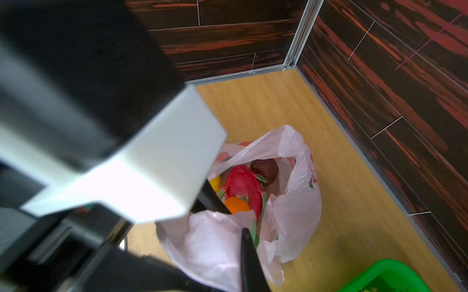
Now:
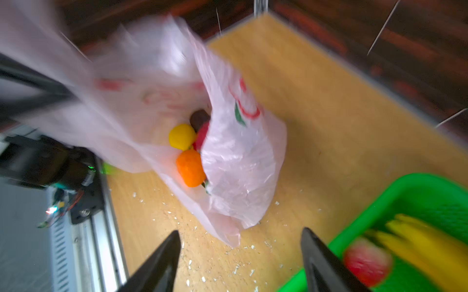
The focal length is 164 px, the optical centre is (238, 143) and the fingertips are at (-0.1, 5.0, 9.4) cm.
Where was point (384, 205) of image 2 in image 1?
[368, 282]
